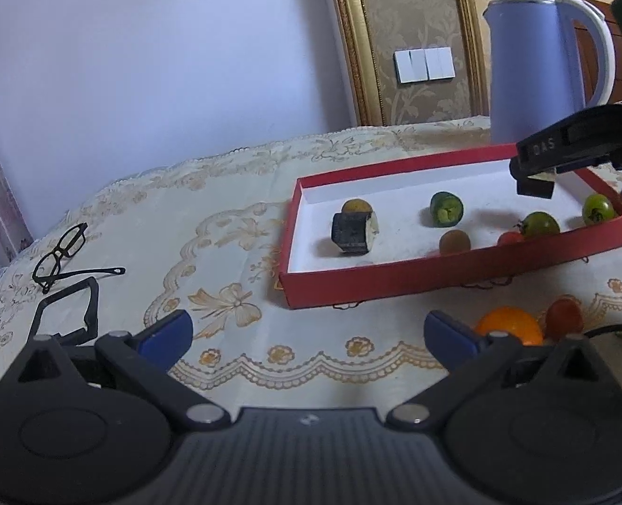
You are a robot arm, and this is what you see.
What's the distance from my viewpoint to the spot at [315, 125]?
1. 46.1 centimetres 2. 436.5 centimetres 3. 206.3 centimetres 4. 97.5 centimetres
4.
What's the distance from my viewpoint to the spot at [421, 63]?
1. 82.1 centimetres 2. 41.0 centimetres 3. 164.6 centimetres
1.
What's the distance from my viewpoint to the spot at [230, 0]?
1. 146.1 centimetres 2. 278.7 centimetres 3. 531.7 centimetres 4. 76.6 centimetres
4.
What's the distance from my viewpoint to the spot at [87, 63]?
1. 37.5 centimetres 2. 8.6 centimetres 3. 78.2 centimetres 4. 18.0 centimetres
3.
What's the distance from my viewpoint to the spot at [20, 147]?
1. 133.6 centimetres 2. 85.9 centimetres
2.
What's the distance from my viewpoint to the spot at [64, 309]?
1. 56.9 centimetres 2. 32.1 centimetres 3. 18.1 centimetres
2.
